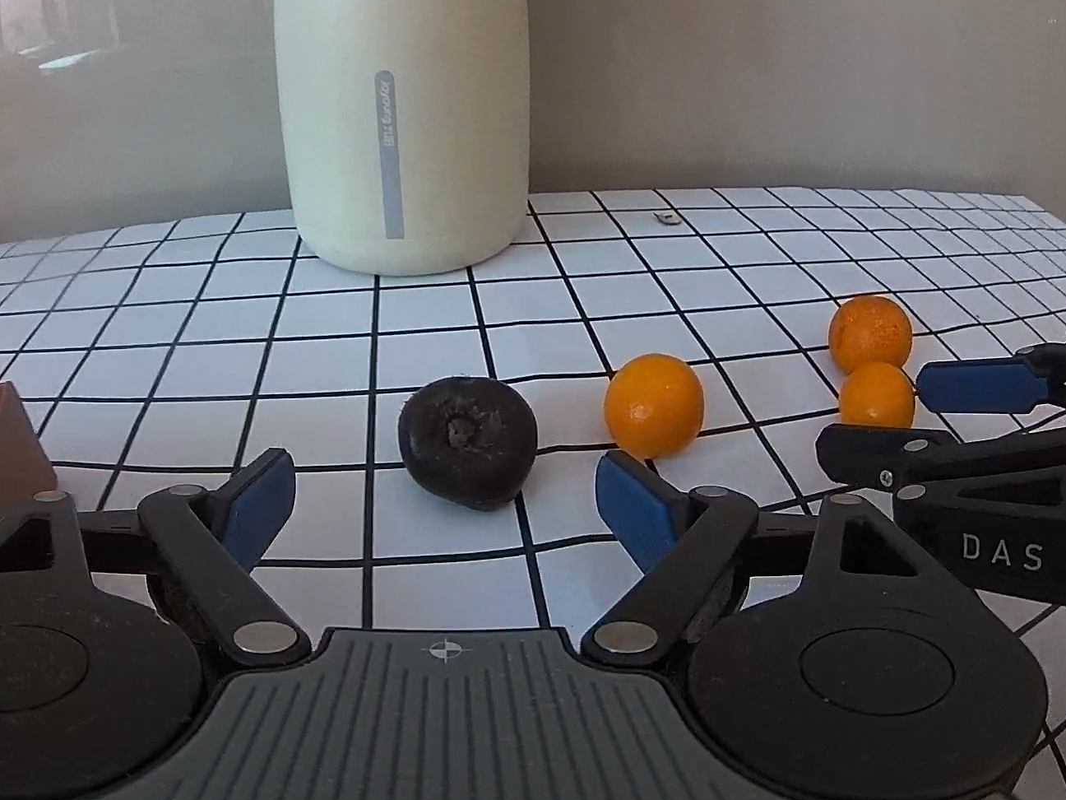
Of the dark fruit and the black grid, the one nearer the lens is the dark fruit.
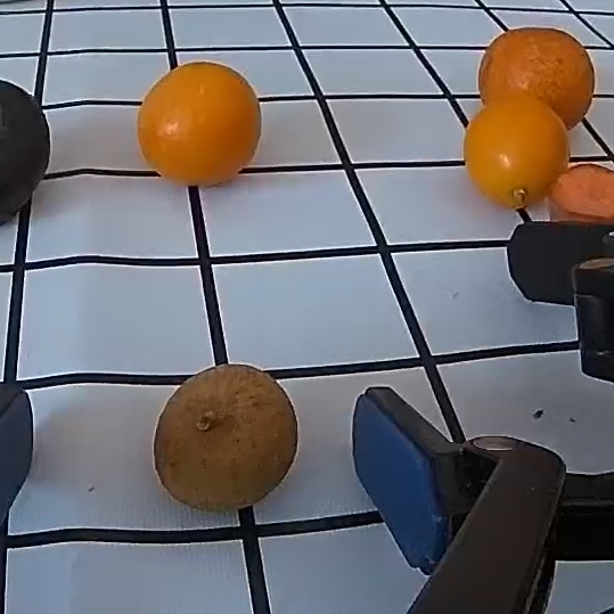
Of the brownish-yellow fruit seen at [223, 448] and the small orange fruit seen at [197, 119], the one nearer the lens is the brownish-yellow fruit.
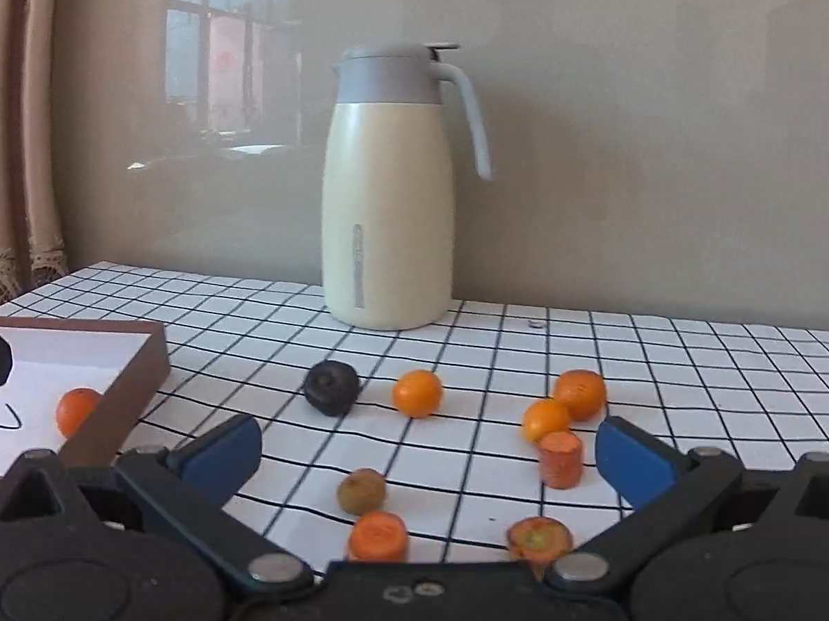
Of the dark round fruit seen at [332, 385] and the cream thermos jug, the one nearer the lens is the dark round fruit.
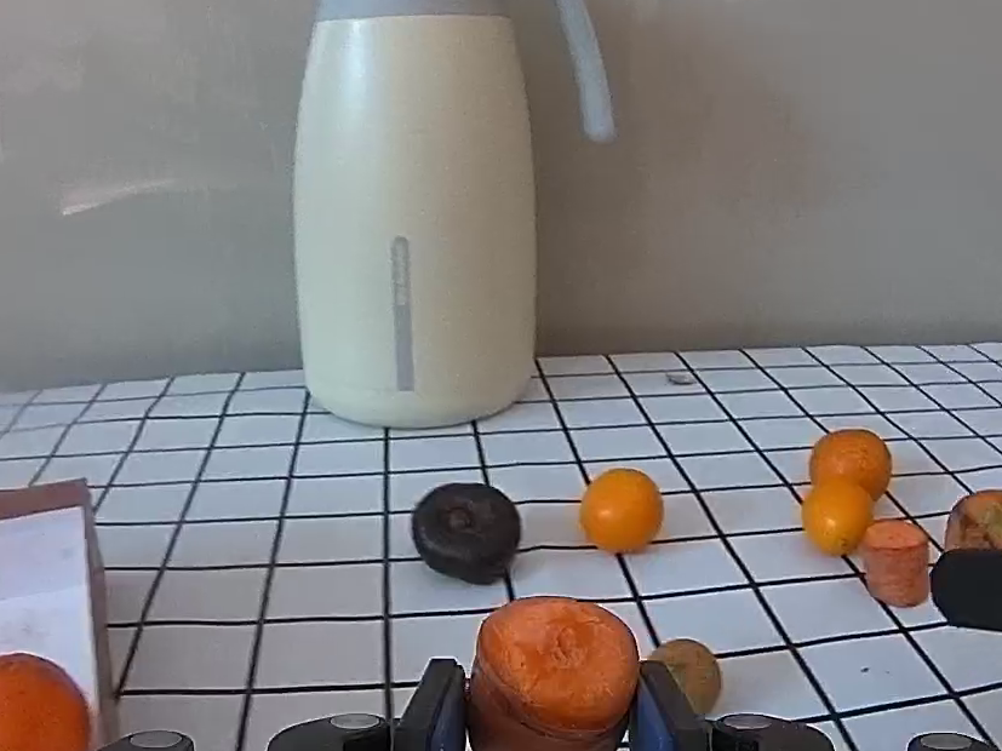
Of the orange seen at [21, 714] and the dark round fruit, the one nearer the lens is the orange.
